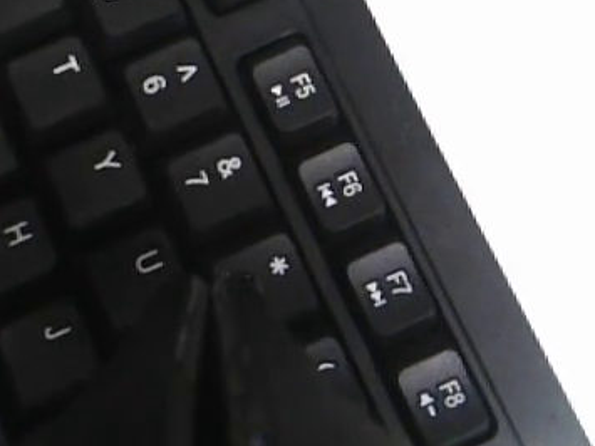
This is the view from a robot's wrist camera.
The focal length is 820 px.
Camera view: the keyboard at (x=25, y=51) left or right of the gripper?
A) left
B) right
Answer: A) left
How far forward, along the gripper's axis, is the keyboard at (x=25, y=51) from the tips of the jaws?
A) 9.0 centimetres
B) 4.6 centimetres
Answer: B) 4.6 centimetres
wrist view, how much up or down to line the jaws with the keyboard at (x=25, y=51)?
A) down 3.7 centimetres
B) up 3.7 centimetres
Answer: B) up 3.7 centimetres
